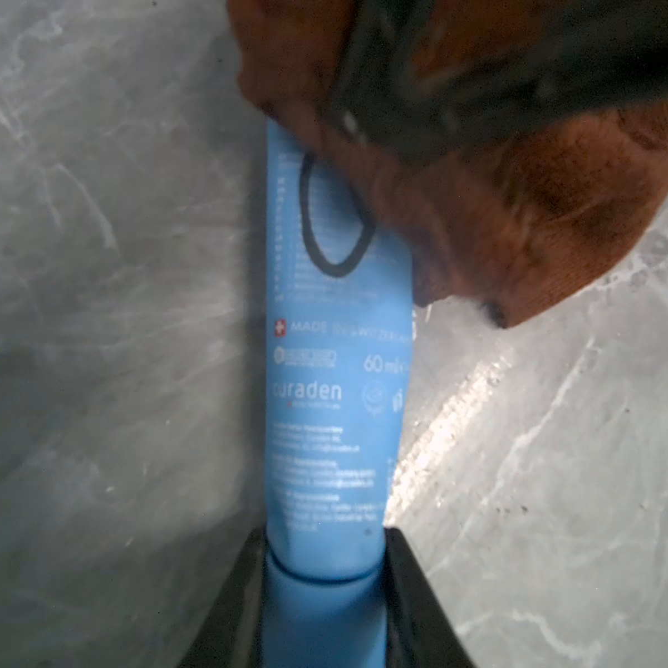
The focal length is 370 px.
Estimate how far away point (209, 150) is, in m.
0.105
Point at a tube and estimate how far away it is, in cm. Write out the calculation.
Position in the image: (340, 265)
Edge pixels: (267, 394), (404, 396)
Size in the image = sqrt((404 - 267)^2 + (396 - 394)^2) = 137 px
Real size: about 3.2 cm
Distance = focal length * real size / size in the image = 370 * 3.2 / 137 = 8.6 cm
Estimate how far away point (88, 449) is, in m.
0.092
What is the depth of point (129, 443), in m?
0.094
